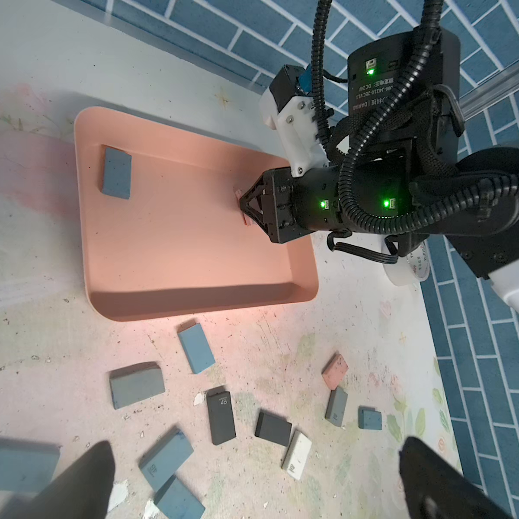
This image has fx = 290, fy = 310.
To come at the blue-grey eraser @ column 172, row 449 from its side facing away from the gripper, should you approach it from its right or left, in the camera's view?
left
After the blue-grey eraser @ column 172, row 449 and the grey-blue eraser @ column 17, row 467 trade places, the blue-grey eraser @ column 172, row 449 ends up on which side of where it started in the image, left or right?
left
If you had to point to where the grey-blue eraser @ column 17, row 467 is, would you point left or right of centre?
left
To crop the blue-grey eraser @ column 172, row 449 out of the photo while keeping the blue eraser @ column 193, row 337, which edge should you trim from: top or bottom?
bottom
